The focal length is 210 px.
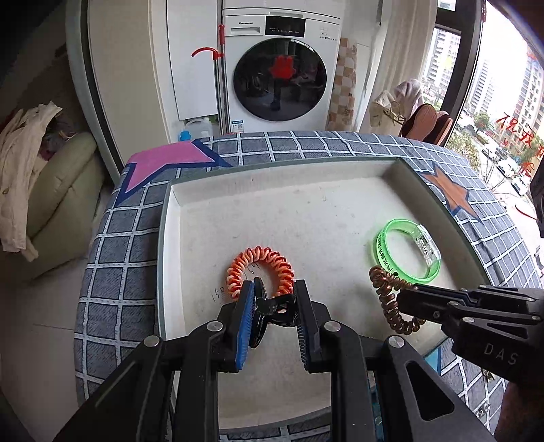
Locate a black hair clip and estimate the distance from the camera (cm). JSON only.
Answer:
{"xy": [269, 311], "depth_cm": 11.7}

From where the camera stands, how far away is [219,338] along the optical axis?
0.074 meters

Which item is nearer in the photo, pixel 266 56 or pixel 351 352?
pixel 351 352

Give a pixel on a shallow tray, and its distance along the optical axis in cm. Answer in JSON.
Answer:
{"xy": [163, 238], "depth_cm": 14.9}

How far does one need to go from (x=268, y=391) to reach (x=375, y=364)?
3.40 inches

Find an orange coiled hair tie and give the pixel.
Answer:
[260,270]

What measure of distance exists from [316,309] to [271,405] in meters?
0.084

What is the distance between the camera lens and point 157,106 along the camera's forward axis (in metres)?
0.610

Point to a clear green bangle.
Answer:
(406, 252)

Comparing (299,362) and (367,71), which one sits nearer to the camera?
(299,362)

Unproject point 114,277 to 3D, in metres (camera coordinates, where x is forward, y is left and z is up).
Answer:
(0.158, 0.156, -0.043)

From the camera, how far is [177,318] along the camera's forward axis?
0.131 metres

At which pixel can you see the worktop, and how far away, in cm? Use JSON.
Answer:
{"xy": [116, 245], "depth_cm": 17.9}

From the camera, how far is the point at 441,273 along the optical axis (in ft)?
0.558

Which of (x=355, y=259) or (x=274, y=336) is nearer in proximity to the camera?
(x=274, y=336)

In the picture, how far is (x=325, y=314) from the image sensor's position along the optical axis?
0.299 feet

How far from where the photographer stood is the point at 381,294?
0.416 ft

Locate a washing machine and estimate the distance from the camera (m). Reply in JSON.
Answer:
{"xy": [281, 71], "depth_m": 0.828}

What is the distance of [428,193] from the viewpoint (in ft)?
0.673

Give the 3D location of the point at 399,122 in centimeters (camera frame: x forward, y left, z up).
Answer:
(72.7, -56.3, 49.6)

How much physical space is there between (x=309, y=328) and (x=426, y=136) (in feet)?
3.153

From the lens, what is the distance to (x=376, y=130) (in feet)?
2.777

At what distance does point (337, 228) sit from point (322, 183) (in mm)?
67
